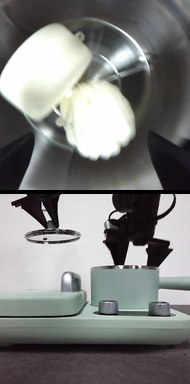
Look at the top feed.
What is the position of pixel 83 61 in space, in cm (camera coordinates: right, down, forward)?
(-1.0, -2.9, 15.2)

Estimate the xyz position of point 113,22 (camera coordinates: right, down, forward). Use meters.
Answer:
(0.019, -0.074, 0.182)

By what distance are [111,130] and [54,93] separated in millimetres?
57

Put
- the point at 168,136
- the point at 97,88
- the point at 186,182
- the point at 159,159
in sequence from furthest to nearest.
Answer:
the point at 168,136, the point at 97,88, the point at 159,159, the point at 186,182

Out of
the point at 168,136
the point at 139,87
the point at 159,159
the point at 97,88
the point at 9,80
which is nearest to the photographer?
the point at 159,159

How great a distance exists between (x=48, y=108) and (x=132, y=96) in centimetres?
10.5

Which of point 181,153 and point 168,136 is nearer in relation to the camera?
point 181,153

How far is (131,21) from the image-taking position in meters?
0.176

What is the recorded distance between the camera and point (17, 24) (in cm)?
16.2

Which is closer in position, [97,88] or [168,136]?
[97,88]

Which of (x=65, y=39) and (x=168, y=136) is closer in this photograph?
(x=65, y=39)

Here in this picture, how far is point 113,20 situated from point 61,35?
6.5 cm

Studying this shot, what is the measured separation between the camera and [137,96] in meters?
0.208

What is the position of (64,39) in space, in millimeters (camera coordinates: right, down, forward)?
(-25, -45, 144)

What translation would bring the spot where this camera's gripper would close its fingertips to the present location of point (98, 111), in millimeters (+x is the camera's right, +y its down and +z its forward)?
(5, -15, 26)

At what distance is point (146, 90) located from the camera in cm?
20.4

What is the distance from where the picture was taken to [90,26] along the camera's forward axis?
0.614ft

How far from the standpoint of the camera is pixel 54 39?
0.141 meters

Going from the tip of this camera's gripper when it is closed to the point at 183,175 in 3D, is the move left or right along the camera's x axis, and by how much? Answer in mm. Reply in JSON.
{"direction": "right", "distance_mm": 43}

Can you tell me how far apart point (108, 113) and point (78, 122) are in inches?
1.05

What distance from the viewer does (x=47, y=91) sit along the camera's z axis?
138mm

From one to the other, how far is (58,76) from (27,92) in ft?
0.088

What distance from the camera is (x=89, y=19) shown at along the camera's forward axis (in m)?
0.184

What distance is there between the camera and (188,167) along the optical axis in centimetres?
8.0

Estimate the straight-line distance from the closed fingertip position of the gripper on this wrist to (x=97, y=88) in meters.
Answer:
0.048

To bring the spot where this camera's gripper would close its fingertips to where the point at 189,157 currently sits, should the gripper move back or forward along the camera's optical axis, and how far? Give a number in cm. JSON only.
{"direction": "back", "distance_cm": 3.4}

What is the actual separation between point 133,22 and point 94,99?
88 mm
